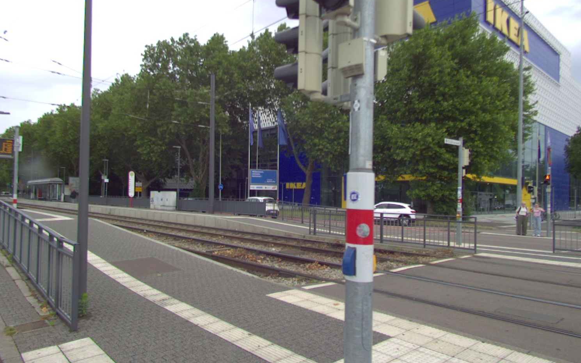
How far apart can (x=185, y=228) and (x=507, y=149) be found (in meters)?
24.9

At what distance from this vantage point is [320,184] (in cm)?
6725

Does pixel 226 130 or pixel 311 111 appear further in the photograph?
pixel 226 130

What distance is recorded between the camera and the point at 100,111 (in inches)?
2431

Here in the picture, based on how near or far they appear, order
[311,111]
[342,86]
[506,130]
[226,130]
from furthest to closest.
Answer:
[226,130]
[311,111]
[506,130]
[342,86]

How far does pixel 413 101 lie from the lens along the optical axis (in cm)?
3169

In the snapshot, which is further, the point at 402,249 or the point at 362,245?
the point at 362,245

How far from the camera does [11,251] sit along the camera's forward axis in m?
6.76

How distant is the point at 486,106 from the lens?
30.0 metres

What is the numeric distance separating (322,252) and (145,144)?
3842 centimetres

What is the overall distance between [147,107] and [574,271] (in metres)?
43.6

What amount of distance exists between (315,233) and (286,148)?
30650 millimetres

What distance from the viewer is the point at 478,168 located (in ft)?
100

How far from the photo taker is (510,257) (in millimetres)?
10069

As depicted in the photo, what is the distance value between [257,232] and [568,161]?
4018cm

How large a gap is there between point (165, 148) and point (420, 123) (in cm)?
2783

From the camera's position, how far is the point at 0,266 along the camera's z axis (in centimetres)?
666

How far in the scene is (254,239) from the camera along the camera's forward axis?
49.4 ft

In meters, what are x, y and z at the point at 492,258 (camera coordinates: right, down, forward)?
(4.90, 1.84, 9.87)

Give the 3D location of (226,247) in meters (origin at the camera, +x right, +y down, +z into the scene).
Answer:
(-1.90, 1.91, 11.42)

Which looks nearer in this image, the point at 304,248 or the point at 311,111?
the point at 304,248

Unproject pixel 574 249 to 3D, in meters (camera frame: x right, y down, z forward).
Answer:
(7.90, 1.84, 11.48)

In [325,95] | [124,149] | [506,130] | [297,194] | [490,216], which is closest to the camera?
[325,95]
